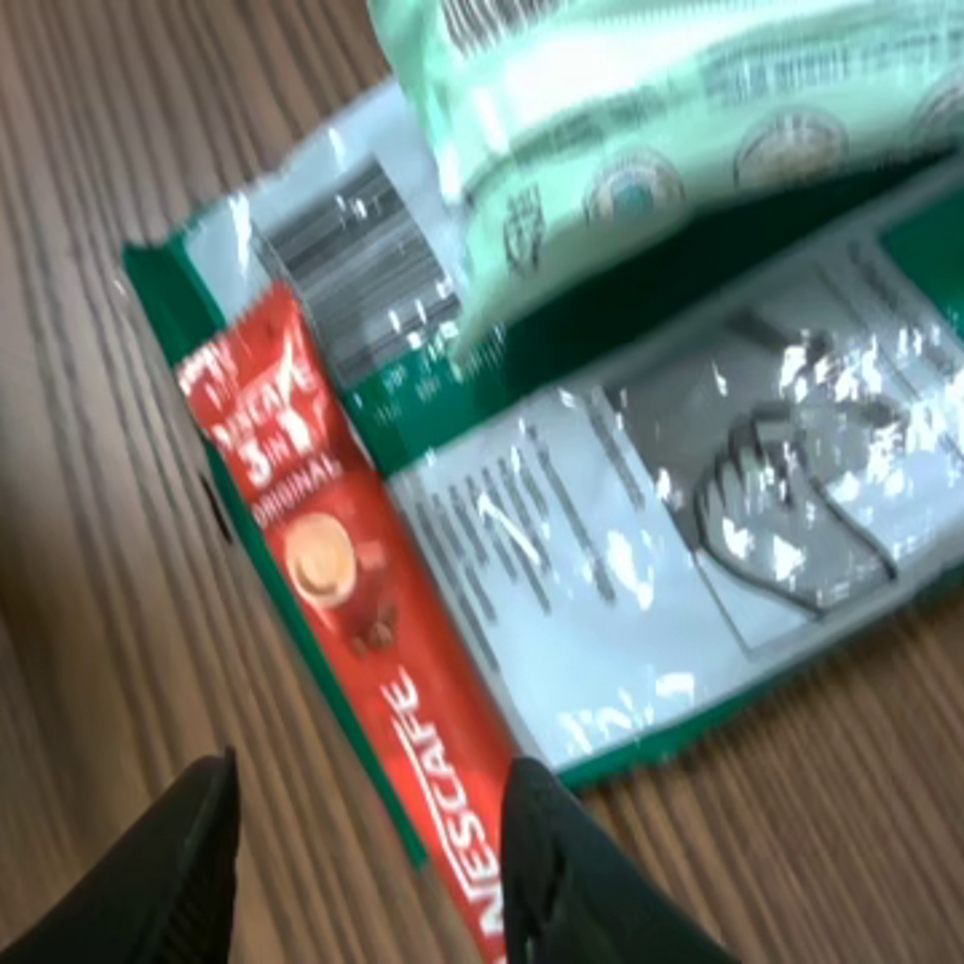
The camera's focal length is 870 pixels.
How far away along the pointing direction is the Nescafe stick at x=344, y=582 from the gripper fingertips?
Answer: Around 6.3cm forward.
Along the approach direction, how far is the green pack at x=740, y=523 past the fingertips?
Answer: I'd say 4.8cm.
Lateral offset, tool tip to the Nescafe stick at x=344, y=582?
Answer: That's 0.5cm to the left.
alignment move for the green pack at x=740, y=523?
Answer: Shift it 5.7cm to the right and 0.9cm up.
